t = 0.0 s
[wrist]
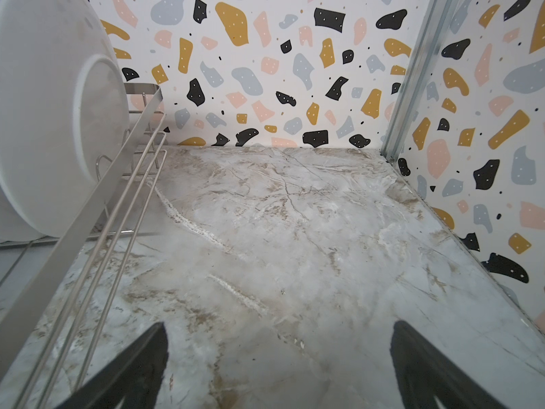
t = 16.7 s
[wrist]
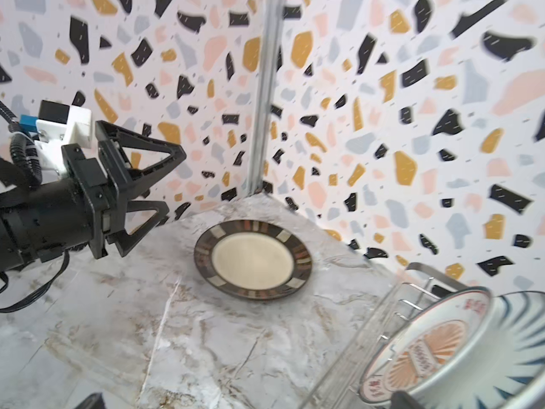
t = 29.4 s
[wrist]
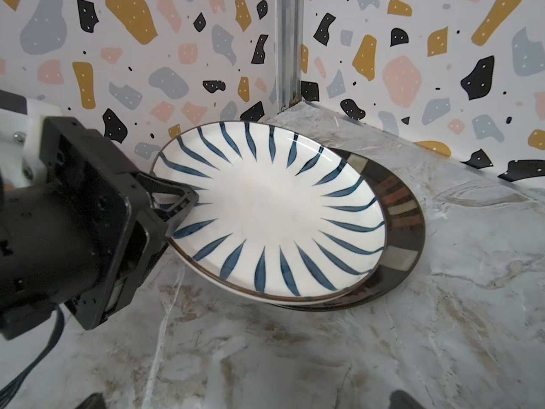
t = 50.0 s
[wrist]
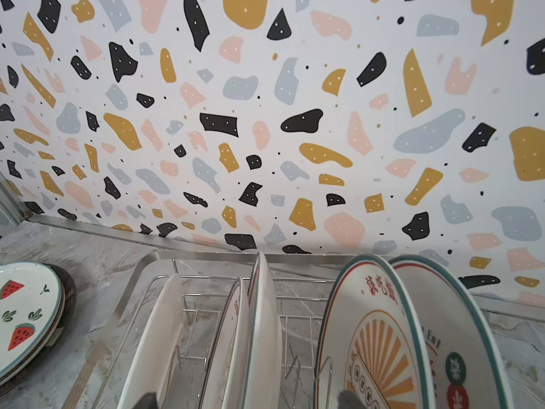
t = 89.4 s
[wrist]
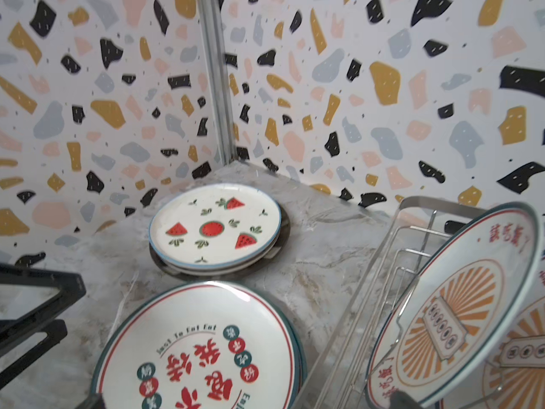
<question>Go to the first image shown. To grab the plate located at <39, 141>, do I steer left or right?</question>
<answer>Easy: left.</answer>
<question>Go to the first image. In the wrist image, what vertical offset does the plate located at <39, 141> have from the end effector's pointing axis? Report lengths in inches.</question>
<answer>Estimate: 2.2 inches up.</answer>
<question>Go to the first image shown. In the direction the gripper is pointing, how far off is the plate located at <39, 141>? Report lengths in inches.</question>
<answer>I'd say 3.4 inches.</answer>
